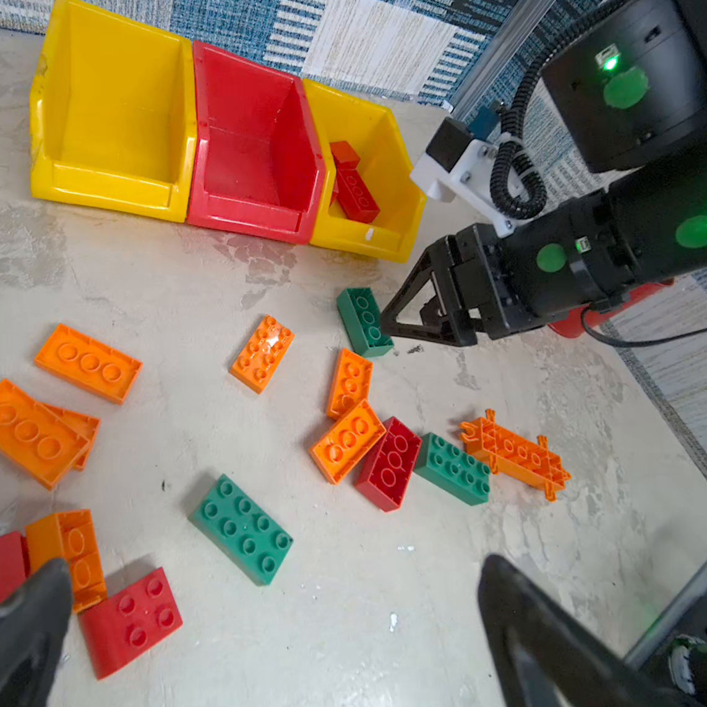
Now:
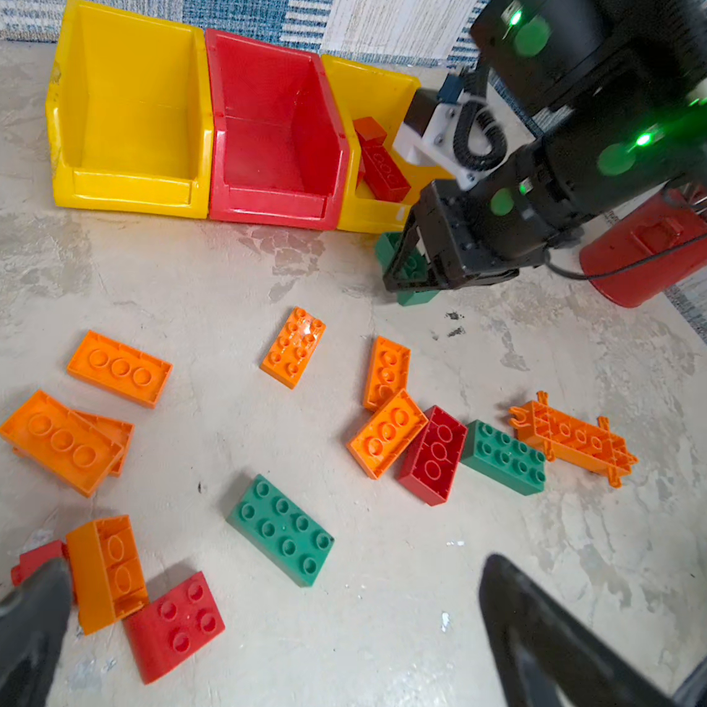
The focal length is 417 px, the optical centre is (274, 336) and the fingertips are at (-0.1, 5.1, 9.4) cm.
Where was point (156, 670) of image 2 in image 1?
[110, 665]
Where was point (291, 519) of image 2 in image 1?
[253, 519]
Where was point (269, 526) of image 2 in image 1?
[231, 524]
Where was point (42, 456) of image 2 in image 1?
[5, 446]
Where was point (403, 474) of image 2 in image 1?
[361, 480]
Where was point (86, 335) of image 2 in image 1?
[56, 328]
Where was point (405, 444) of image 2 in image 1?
[364, 452]
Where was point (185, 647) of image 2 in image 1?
[141, 641]
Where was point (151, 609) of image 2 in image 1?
[109, 603]
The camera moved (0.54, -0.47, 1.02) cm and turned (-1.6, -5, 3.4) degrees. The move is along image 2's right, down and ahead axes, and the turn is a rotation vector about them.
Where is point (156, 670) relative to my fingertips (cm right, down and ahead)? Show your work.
Match in image 1: (110, 665)
Lens distortion: small
Corrected for the turn = (110, 665) rotated by (1.6, 5, -3.4) degrees = (172, 646)
Disparity in y = 646 - 670 = -24 px
Pixels from centre = 646 - 336 = 310 px
Depth = (focal length * move down - pixels from centre * move ahead) / disparity = (417 * (-0.47) - 310 * 1.02) / (-24) = (-195.99 - 316.2) / (-24) = -512.19 / (-24) = 21.3 cm
Right of the camera ≈ -6.0 cm
Down from the camera ≈ 16.0 cm
From the fingertips = (right, down, depth) - fingertips = (-6.0, 16.0, 21.3) - (-0.1, 5.1, 9.4) = (-5.9, 10.9, 11.9) cm
If I closed now, would that point be between the fingertips? no
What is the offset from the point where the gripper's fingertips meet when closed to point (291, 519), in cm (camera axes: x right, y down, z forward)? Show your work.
Match in image 1: (253, 519)
Lens distortion: small
Corrected for the turn = (253, 519) rotated by (1.6, 5, -3.4) degrees = (300, 505)
Disparity in y = 505 - 519 = -14 px
Pixels from centre = 505 - 336 = 169 px
Depth = (focal length * move down - pixels from centre * move ahead) / disparity = (417 * (-0.47) - 169 * 1.02) / (-14) = (-195.99 - 172.38) / (-14) = -368.37 / (-14) = 26.3 cm
Right of the camera ≈ 1.1 cm
Down from the camera ≈ 10.9 cm
From the fingertips = (right, down, depth) - fingertips = (1.1, 10.9, 26.3) - (-0.1, 5.1, 9.4) = (1.2, 5.8, 16.9) cm
If I closed now, would that point be between the fingertips? no
